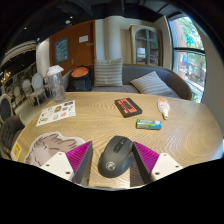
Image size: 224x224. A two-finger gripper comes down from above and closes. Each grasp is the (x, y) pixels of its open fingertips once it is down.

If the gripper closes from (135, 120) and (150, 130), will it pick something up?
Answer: No

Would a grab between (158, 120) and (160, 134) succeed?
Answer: Yes

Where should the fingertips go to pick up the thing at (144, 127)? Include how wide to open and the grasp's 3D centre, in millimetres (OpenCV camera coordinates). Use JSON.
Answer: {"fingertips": [[150, 119], [150, 133]], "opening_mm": 72, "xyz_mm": [131, 49, 277]}

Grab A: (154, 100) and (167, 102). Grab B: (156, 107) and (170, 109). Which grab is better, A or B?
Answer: B

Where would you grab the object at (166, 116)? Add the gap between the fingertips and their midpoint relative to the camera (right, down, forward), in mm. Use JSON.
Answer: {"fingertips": [[155, 106], [170, 109]], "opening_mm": 79, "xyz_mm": [241, -17, 362]}

